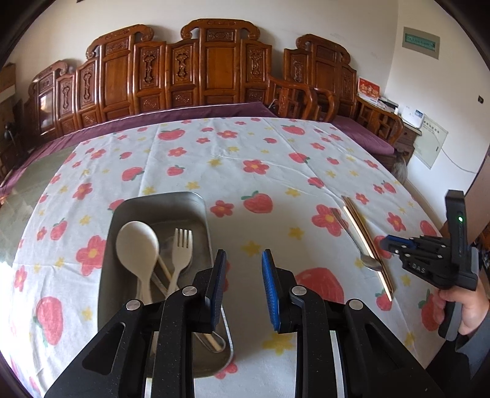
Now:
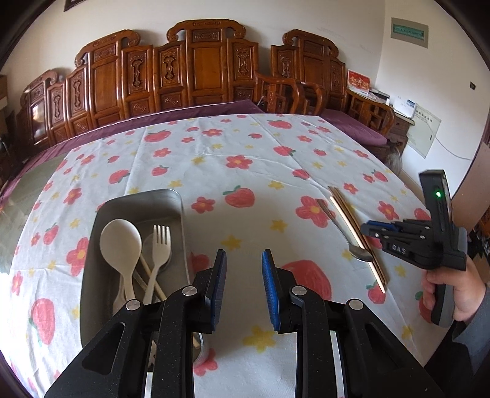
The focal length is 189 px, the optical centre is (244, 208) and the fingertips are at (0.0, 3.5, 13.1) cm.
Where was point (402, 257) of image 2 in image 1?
[420, 275]
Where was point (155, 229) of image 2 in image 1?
[177, 233]
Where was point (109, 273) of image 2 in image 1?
[125, 276]
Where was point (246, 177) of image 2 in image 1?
[263, 182]
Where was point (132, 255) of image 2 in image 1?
[149, 258]
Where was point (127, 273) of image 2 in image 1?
[144, 276]
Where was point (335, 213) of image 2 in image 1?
[348, 223]
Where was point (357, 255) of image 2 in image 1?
[368, 264]
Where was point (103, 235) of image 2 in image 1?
[120, 236]
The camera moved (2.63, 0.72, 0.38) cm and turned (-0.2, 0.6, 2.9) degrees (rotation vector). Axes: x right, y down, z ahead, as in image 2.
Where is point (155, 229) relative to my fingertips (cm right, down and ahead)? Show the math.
Same point in image 1: (177, 233)
Lens distortion: too large to triangulate
Depth ≈ 21.0 cm
Right of the camera ≈ -10.8 cm
Down from the camera ≈ 2.6 cm
Offset = (right, down, depth) - fingertips = (-10.8, 2.6, 21.0) - (0.0, 3.5, 13.1) = (-10.8, -0.9, 7.9) cm
If I closed now, would that point be between the fingertips? no
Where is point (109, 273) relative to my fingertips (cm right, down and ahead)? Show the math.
Same point in image 1: (125, 276)
Lens distortion: too large to triangulate
Depth ≈ 18.6 cm
Right of the camera ≈ -17.5 cm
Down from the camera ≈ 8.4 cm
Offset = (right, down, depth) - fingertips = (-17.5, 8.4, 18.6) - (0.0, 3.5, 13.1) = (-17.5, 4.9, 5.5) cm
If I closed now, would that point be between the fingertips? no
